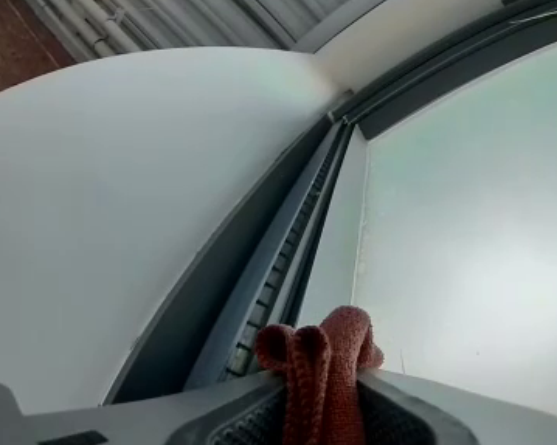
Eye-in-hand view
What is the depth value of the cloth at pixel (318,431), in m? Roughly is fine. Its depth is about 0.06 m.
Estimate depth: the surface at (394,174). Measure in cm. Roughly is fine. Around 31 cm.
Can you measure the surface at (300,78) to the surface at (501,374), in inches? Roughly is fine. About 33 in apart.
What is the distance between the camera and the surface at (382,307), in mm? Around 157 mm.
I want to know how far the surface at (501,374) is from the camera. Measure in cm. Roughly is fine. Around 6 cm.
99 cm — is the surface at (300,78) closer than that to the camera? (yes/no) Yes
